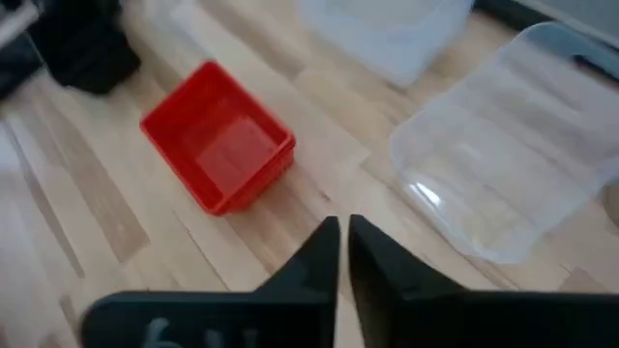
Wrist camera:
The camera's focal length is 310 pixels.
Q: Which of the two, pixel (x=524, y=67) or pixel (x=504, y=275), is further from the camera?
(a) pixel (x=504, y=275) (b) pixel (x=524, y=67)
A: (b)
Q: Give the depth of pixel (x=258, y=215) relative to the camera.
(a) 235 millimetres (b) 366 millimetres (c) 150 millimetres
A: (b)
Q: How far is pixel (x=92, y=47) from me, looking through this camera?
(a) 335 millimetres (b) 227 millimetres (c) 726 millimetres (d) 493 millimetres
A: (d)
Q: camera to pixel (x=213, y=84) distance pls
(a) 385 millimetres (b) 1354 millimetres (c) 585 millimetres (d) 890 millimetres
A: (a)
